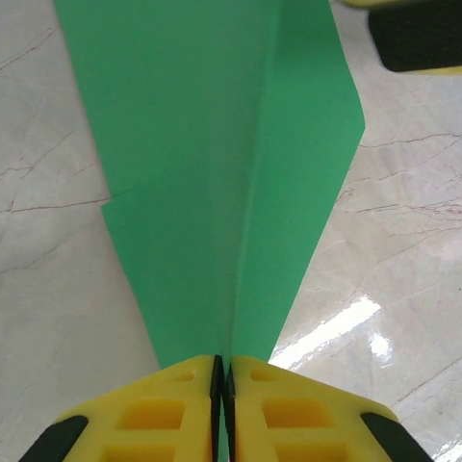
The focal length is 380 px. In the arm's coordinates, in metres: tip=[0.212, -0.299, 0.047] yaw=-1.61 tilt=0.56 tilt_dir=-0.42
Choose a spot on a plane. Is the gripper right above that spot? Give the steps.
Plane: at (205, 192)
Where the gripper would land: (202, 348)
Gap right in the picture ≈ 0.001 m
Gap up in the picture ≈ 0.050 m
Picture right, in the arm's axes = (cos(yaw), sin(yaw)) = (cos(-1.61), sin(-1.61)) = (-0.039, -0.999)
Picture up, in the arm's axes = (-sin(yaw), cos(yaw)) = (0.999, -0.039)
Move = gap right × picture right + gap up × picture up = 0.001 × (-0.039, -0.999) + 0.050 × (0.999, -0.039) = (0.050, -0.003) m
Target = tip + move = (0.212, -0.299) + (0.050, -0.003) = (0.262, -0.302) m
Distance to move = √(0.050² + (-0.003)²) = 0.050 m
Lined up (within 0.02 m)? 0.050 ≥ 0.02, so no
